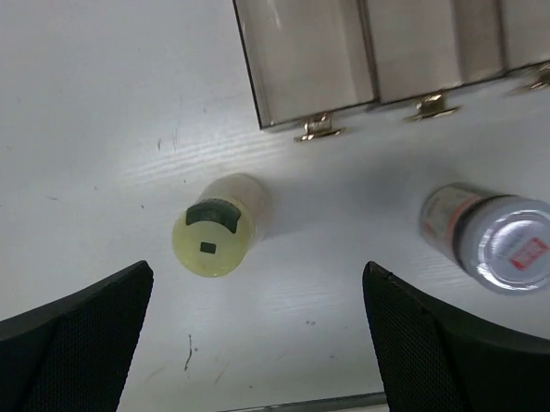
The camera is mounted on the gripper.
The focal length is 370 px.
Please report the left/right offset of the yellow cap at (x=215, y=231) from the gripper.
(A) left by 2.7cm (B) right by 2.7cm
A

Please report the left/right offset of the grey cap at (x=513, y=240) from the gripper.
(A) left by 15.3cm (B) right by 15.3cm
B

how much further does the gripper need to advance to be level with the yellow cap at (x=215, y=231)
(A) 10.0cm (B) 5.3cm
B

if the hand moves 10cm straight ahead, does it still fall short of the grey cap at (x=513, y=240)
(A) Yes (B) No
B

